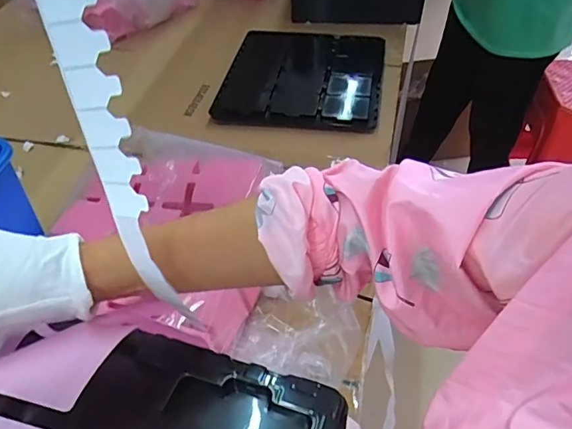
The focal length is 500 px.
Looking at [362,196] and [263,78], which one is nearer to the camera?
[362,196]

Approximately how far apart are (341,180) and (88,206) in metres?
0.563

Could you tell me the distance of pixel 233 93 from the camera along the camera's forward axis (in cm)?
106.6

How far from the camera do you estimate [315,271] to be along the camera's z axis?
33.5cm

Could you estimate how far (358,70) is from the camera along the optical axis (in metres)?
1.148

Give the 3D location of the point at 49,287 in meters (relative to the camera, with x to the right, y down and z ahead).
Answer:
(-0.134, 0.041, 0.280)

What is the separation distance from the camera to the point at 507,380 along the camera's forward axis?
25.2 cm

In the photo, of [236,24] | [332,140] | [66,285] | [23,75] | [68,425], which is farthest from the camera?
[236,24]

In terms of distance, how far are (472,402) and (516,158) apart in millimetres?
1786

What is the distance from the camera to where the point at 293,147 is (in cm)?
102.8

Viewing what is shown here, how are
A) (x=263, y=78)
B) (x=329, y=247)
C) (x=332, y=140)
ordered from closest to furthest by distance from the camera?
(x=329, y=247) → (x=332, y=140) → (x=263, y=78)

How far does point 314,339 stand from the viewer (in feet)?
2.111

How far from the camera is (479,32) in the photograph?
1.527 metres

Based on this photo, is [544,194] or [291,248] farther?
[291,248]

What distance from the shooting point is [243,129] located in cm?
103.3

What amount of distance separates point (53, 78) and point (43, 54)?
5.9cm

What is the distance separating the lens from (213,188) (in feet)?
2.219

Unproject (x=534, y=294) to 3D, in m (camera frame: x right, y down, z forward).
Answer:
(0.115, 0.037, 0.229)

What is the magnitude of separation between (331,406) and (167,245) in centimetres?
15.3

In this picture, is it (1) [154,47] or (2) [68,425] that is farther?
(1) [154,47]

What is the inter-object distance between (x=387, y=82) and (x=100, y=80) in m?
0.937

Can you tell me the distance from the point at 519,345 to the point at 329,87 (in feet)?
2.943

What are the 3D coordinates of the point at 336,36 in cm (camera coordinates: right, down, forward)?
(12.2, -43.2, 122.9)
